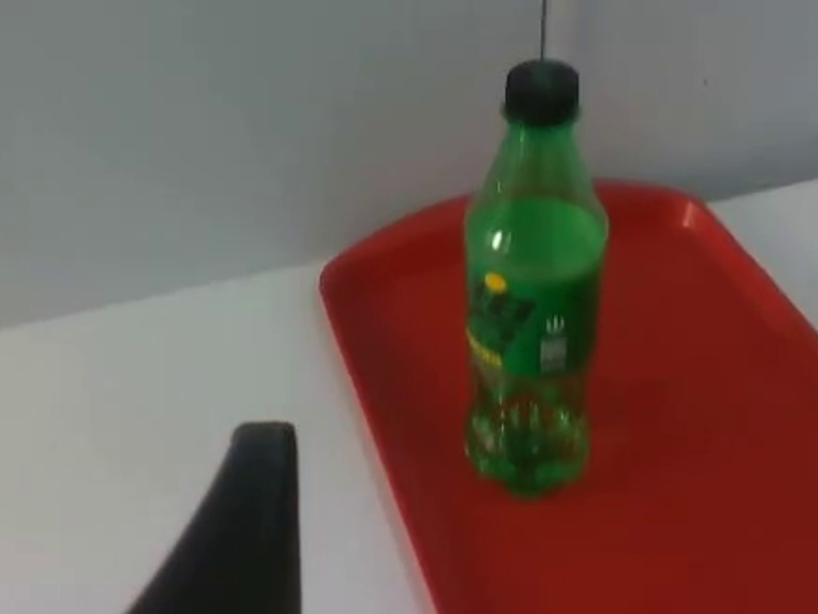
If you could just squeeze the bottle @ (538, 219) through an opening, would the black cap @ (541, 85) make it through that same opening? yes
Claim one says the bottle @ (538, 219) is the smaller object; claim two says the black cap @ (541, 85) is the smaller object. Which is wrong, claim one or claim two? claim one
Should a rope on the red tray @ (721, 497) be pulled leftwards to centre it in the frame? yes
